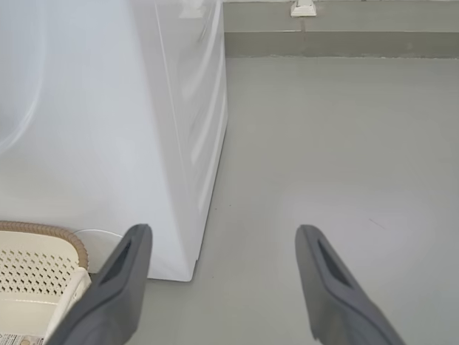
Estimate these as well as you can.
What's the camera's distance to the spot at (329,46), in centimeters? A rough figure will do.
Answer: 93 cm
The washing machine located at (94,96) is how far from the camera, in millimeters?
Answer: 286 mm
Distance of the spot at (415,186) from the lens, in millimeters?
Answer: 610 mm
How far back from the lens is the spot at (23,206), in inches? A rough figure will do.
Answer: 16 in
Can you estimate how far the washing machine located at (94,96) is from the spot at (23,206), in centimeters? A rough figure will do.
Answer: 21 cm
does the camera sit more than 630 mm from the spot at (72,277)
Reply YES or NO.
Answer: NO
